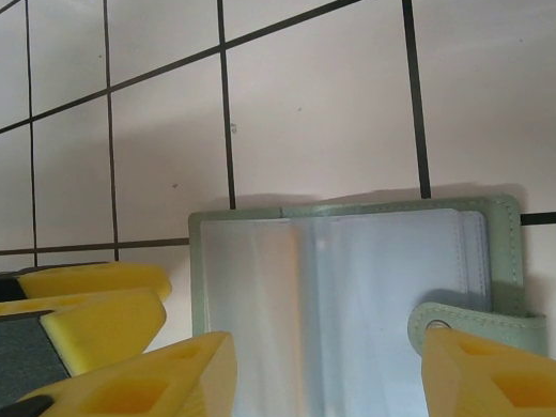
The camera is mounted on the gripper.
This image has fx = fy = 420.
the green strap near (525,333) less than 4.3 cm from the end effector fingertips
A: Yes
B: No
B
